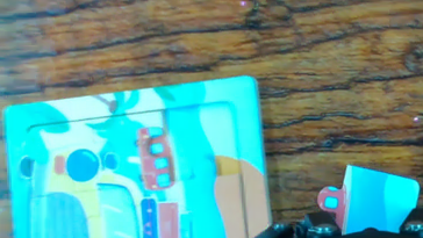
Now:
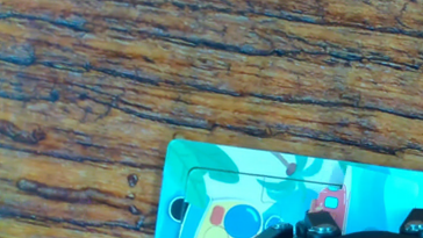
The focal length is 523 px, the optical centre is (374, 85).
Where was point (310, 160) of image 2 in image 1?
[128, 94]
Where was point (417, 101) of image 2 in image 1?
[218, 14]
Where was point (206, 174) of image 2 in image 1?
[41, 130]
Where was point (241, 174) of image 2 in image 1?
[70, 122]
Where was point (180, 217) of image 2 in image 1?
[29, 174]
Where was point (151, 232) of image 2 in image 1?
[13, 197]
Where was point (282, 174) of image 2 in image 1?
[107, 113]
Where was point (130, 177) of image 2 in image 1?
out of view
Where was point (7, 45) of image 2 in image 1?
out of view
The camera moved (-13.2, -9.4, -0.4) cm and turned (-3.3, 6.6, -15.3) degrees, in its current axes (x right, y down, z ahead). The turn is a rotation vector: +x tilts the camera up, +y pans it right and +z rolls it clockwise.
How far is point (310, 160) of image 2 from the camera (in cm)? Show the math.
In image 1: (128, 94)
Lens distortion: small
Without the rotation = (128, 94) rotated by (3.3, -6.6, 15.3) degrees = (60, -14)
Parallax in x = 60 − 310 = -250 px
Pixels from centre = 60 − 374 = -314 px
Depth = (focal length × move right − pixels from centre × move ahead) / parallax = (523 × (-13.2) − (-314) × (-0.4)) / (-250) = (-6903.6 − 125.6) / (-250) = -7029.2 / (-250) = 28.1 cm
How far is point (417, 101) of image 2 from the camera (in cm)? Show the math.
In image 1: (218, 14)
Lens distortion: small
Without the rotation = (218, 14) rotated by (3.3, -6.6, 15.3) degrees = (178, -69)
Parallax in x = 178 − 417 = -239 px
Pixels from centre = 178 − 374 = -196 px
Depth = (focal length × move right − pixels from centre × move ahead) / parallax = (523 × (-13.2) − (-196) × (-0.4)) / (-239) = (-6903.6 − 78.4) / (-239) = -6982 / (-239) = 29.2 cm
